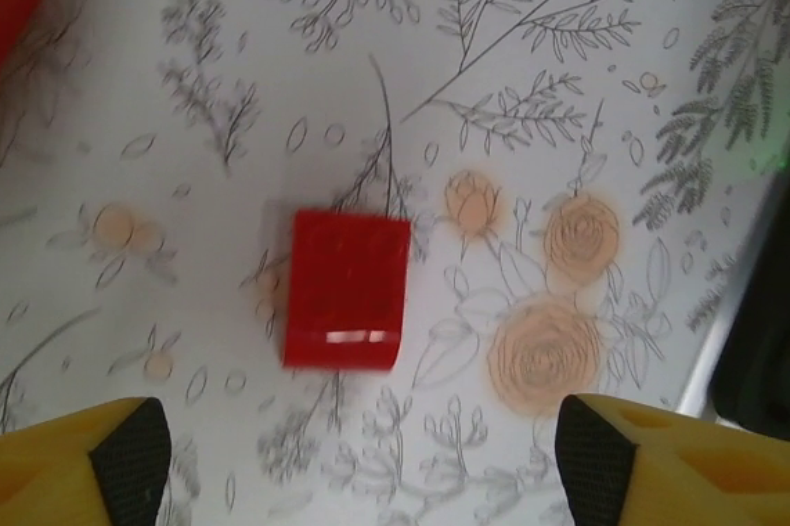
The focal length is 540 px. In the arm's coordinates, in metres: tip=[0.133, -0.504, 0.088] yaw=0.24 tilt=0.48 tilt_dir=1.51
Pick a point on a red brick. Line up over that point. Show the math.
Red brick: pixel (347, 292)
Going straight down, the gripper lands at: (331, 351)
Gap right in the image: about 0.005 m
Gap up in the image: about 0.015 m
Image right, in the arm's axes = (cos(yaw), sin(yaw)) = (cos(0.24), sin(0.24)) = (0.971, 0.238)
Image up, in the arm's axes = (-sin(yaw), cos(yaw)) = (-0.238, 0.971)
Move = gap right * image right + gap up * image up = 0.005 * (0.971, 0.238) + 0.015 * (-0.238, 0.971) = (0.001, 0.016) m
Goal = tip + move = (0.133, -0.504) + (0.001, 0.016) = (0.134, -0.488) m
Length of the move = sqrt(0.001^2 + 0.016^2) = 0.016 m
Lined up to begin with (within 0.02 m)? 0.016 < 0.02, so yes
